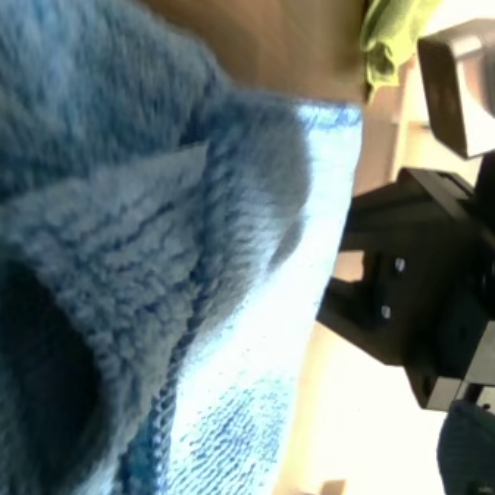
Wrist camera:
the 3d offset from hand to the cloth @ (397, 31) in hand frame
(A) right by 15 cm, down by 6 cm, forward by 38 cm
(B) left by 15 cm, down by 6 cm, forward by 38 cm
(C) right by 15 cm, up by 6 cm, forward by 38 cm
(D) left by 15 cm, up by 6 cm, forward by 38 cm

(C) right by 15 cm, up by 6 cm, forward by 38 cm

